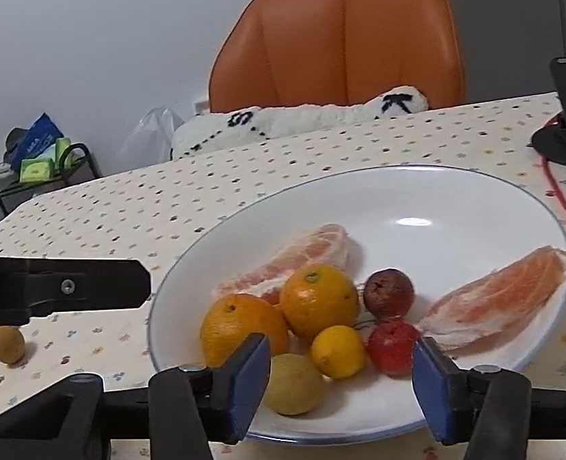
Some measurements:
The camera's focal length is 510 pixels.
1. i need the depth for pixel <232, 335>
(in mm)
about 217 mm
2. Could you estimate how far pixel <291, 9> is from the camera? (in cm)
about 83.4 cm
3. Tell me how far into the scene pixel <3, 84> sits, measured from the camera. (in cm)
about 186.7 cm
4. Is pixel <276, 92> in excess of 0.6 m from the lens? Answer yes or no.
yes
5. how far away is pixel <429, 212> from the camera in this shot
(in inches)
about 11.5 in
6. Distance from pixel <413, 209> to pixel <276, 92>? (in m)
about 0.632 m
